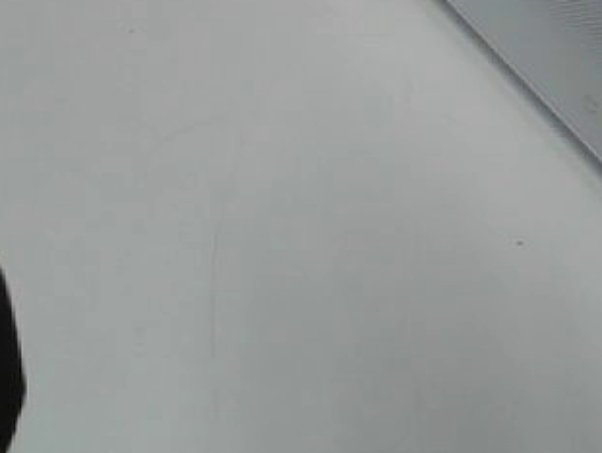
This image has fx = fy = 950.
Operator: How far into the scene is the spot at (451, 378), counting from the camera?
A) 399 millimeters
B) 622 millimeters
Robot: A
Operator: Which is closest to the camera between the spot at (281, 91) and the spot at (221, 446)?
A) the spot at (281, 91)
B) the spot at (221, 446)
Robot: B
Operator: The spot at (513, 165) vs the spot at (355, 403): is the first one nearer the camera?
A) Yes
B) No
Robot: B
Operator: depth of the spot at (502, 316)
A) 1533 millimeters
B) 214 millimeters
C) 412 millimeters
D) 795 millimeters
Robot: C
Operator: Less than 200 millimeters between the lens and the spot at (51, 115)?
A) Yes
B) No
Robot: B
